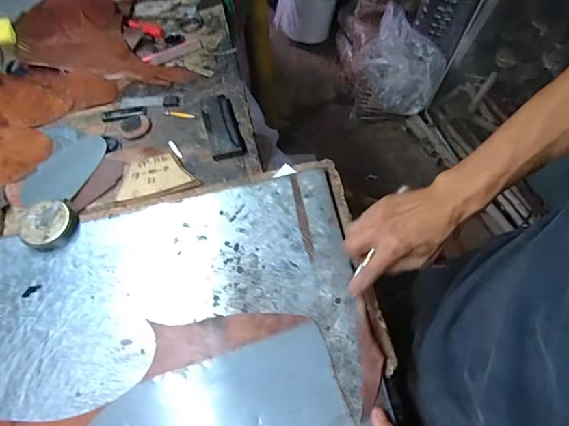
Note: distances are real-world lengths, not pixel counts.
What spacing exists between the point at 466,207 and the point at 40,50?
2.880ft

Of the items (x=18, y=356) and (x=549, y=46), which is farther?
(x=549, y=46)

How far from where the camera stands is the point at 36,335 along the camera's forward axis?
519 millimetres

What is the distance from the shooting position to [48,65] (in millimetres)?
810

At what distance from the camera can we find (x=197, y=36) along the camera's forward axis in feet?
2.920

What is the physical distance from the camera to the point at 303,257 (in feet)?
1.746

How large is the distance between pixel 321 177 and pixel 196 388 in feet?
1.070

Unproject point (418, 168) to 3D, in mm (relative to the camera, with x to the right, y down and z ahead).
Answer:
(599, -196, 1754)

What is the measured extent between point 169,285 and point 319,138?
1.448 meters

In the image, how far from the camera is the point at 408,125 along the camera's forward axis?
1.757 metres

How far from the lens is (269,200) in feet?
1.900

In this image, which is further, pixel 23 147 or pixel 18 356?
pixel 23 147

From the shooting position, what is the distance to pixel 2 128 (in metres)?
0.739

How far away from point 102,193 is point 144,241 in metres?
0.145

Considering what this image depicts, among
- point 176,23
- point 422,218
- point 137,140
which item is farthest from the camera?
point 176,23

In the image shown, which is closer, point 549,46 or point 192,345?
point 192,345

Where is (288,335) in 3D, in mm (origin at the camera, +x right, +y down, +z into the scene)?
(5, 151, 485)

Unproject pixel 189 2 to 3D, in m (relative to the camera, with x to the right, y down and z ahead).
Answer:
(-0.231, -0.515, 0.962)

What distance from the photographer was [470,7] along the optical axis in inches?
60.53

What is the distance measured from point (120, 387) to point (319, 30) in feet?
6.569

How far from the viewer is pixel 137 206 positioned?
1.999 feet

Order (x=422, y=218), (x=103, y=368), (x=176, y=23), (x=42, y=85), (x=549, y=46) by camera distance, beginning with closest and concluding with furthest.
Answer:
(x=422, y=218) < (x=103, y=368) < (x=42, y=85) < (x=176, y=23) < (x=549, y=46)

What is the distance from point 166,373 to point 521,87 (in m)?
1.666
